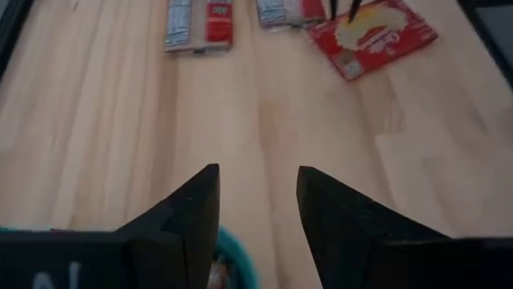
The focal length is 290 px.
[request] Side of the red popcorn bag at (388, 31) with respect to the end effector: left or right?
[reply] right
[request] How much farther forward along the gripper's axis is the red popcorn bag at (388, 31) than the fingertips (inches)?
[reply] 13.8
[request] In the wrist camera's image, what's the vertical gap between the red popcorn bag at (388, 31) and the gripper's pointing direction (inches)? Positive means up.
[reply] 1.7
